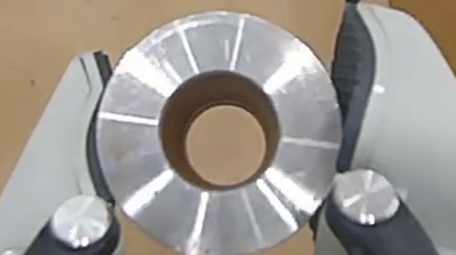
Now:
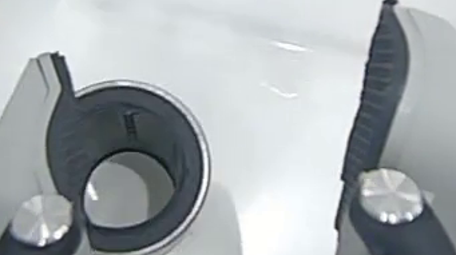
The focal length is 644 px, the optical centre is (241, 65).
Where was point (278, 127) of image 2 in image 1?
out of view
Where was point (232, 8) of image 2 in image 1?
out of view
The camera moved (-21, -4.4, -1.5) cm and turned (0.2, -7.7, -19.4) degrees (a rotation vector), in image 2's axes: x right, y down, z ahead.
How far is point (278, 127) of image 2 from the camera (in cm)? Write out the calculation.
Match in image 1: out of view, so can't triangulate
Depth by eye ≈ 26.5 cm
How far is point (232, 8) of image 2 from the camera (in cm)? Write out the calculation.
Match in image 1: out of view, so can't triangulate
Depth by eye ≈ 27.2 cm
